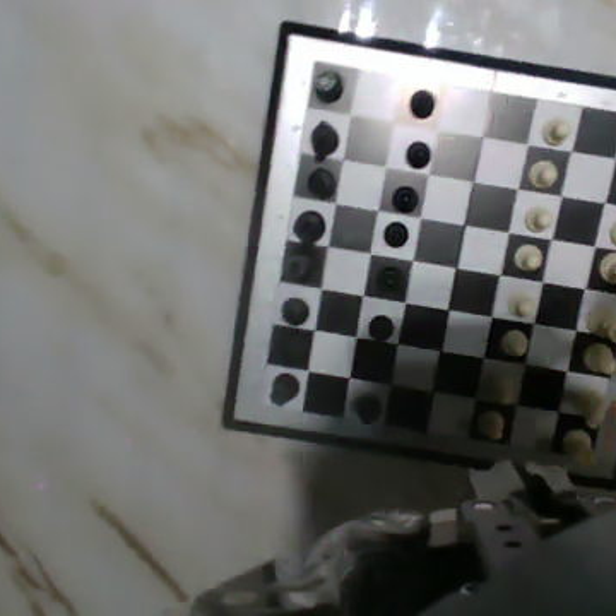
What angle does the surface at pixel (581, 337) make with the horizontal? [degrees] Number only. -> 4
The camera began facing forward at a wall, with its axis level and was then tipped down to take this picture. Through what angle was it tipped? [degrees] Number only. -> 80
